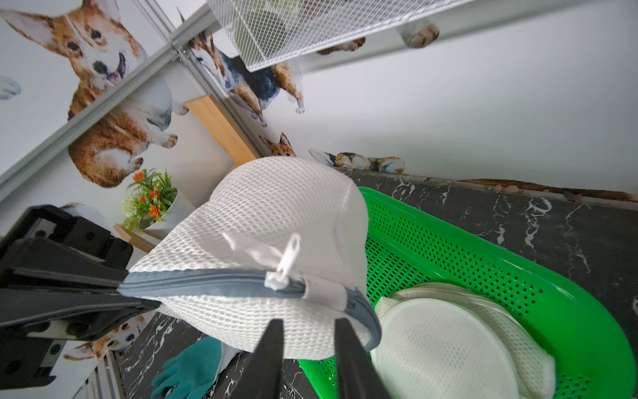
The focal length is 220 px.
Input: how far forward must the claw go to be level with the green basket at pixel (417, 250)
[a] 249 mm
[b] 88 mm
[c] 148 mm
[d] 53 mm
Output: a
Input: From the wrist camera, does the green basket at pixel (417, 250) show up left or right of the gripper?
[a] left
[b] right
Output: b
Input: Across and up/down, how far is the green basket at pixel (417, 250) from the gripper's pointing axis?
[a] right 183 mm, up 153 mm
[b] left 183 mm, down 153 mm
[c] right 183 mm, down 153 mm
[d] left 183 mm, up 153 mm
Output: c
